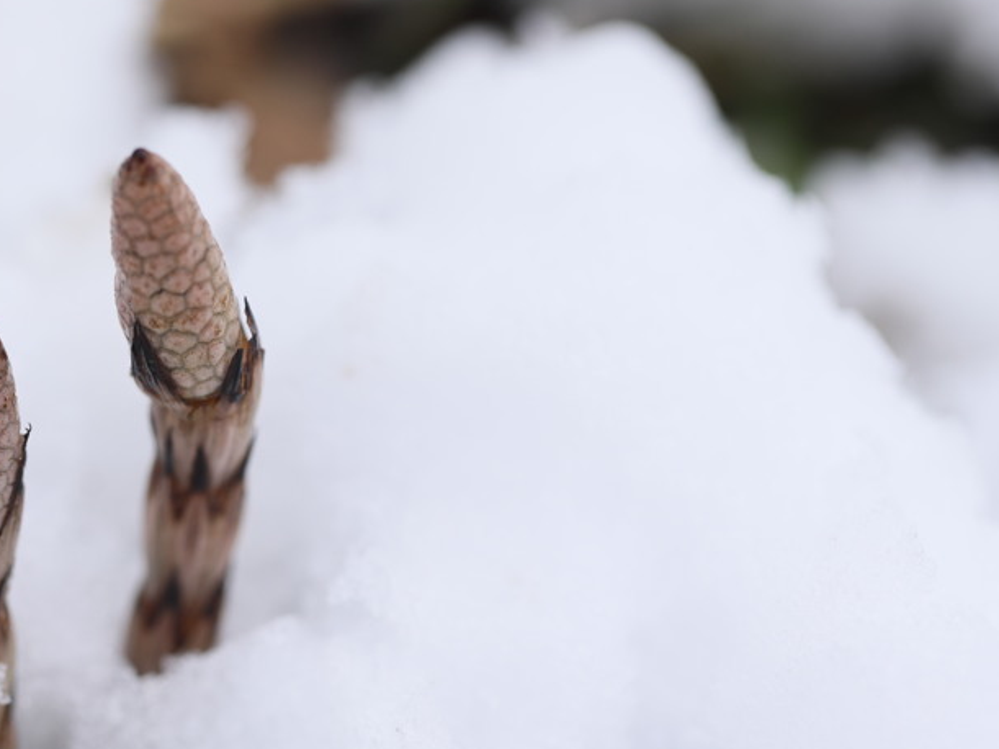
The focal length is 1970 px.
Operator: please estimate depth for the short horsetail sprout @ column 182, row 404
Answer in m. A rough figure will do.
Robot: 0.21 meters
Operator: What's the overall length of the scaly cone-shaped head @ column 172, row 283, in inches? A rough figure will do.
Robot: 1 inch
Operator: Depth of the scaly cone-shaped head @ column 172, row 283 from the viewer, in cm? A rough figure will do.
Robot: 19 centimeters
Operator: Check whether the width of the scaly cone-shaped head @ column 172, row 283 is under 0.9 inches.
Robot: yes
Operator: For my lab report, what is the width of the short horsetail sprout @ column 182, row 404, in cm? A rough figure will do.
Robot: 1 centimeter
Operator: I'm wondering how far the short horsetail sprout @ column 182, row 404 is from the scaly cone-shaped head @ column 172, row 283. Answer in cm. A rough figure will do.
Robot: 2 centimeters
